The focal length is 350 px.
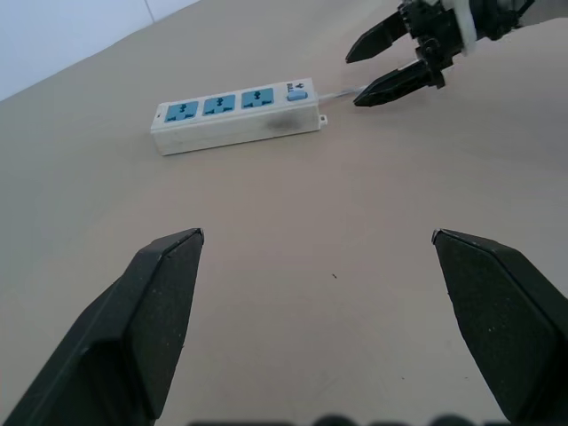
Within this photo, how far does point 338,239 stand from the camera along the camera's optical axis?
0.269 metres

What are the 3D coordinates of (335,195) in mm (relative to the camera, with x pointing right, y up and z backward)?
(44, 16, -300)

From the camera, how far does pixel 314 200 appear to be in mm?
301

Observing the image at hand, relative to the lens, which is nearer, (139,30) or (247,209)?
(247,209)

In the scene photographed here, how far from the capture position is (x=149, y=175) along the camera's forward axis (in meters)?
0.362

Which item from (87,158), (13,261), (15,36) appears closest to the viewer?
(13,261)

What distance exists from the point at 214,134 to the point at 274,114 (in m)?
0.067

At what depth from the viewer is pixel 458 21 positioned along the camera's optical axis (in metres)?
0.297

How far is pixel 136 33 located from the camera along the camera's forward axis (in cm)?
66.0

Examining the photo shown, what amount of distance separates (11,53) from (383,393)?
2.295 feet

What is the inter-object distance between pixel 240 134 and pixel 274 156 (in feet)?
0.156

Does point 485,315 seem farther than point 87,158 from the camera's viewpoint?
No

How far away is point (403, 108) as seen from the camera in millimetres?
362

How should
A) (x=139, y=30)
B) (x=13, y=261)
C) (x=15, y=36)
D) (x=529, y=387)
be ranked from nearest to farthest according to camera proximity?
(x=529, y=387) < (x=13, y=261) < (x=15, y=36) < (x=139, y=30)

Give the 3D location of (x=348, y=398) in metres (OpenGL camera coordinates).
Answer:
(0.036, -0.104, -0.195)

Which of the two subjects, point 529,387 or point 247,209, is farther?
point 247,209

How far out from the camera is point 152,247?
81 mm

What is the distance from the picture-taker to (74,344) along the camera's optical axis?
0.058 m

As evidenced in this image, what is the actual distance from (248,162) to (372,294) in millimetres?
182

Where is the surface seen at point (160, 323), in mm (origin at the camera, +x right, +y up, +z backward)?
(-25, -22, -71)

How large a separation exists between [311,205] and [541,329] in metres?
0.239

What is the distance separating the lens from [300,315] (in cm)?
23.2

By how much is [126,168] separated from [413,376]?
0.334 metres
